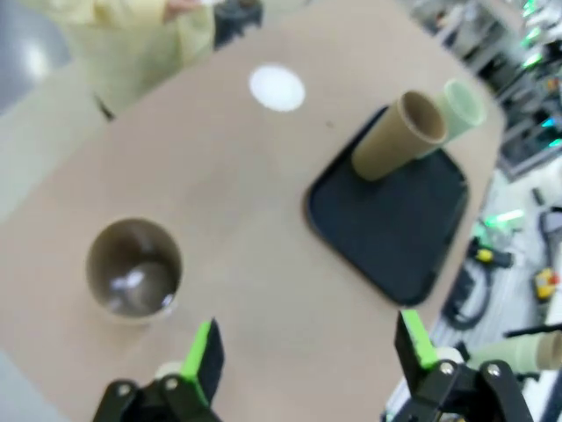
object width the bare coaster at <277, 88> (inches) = 4.1
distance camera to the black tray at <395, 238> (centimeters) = 50.6
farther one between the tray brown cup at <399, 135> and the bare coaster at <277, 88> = bare coaster
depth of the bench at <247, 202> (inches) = 17.7
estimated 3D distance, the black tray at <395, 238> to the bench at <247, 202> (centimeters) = 24.9
